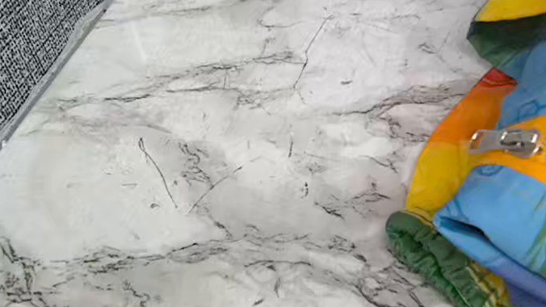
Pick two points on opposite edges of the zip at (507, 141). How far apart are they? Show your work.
True size ≈ 2.7 cm
Opposite edges: (469, 139), (543, 143)
Size in pixels = sqrt((543 - 469)^2 + (143 - 139)^2) = 74 px
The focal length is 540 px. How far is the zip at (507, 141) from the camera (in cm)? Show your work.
Distance = focal length * true size / size in pixels = 540 * 2.7 / 74 = 19.7 cm
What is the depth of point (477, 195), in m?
0.185
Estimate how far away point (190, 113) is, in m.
0.337
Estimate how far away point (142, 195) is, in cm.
29.4
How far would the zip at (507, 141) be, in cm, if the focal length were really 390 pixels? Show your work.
Distance = focal length * true size / size in pixels = 390 * 2.7 / 74 = 14.2 cm
